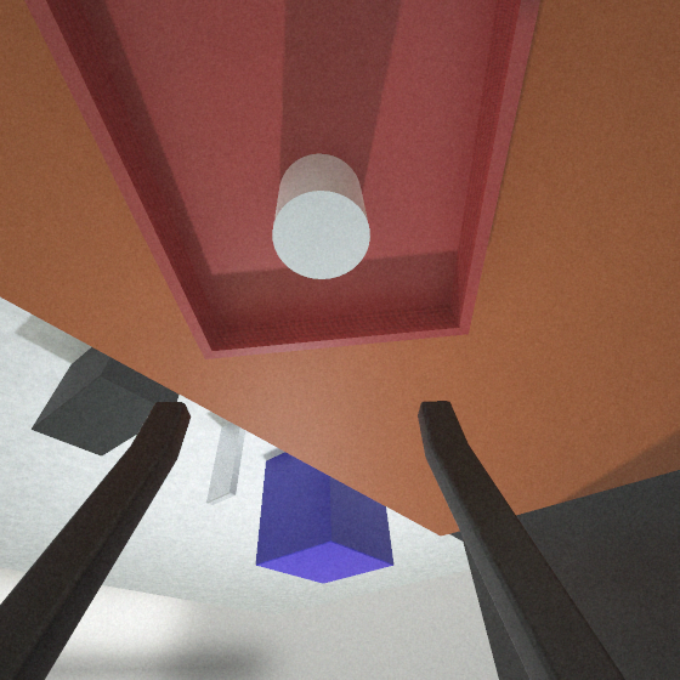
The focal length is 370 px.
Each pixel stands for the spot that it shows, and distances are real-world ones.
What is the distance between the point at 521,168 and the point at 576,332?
0.108m

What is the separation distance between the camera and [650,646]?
1.175 feet

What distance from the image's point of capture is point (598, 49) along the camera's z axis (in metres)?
0.118

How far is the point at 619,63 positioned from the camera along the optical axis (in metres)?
0.121

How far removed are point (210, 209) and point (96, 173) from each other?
4.1 centimetres

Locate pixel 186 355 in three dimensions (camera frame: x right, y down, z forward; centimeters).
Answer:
(-8.4, 0.8, 20.5)

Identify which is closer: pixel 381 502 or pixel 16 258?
pixel 16 258

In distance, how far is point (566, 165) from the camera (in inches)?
5.63

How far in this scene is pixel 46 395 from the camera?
166.4cm

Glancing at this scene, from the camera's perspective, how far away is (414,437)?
277mm

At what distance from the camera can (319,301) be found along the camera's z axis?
0.180 m

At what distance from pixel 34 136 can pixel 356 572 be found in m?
2.237

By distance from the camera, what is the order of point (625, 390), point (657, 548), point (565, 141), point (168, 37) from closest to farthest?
point (168, 37)
point (565, 141)
point (625, 390)
point (657, 548)

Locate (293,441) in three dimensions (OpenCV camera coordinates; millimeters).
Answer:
(-34, 74, 272)

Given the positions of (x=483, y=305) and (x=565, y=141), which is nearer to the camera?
(x=565, y=141)

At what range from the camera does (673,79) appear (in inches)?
4.92

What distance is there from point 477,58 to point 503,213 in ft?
0.191

